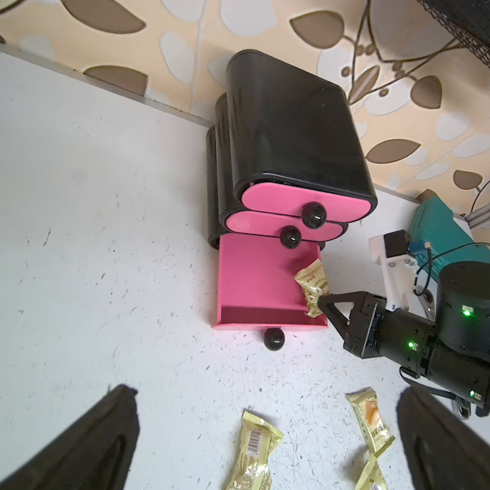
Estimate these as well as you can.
Which one's closer to my fingers, the round black knob at (x=313, y=211) or the pale yellow cookie packet at (x=379, y=437)?
the round black knob
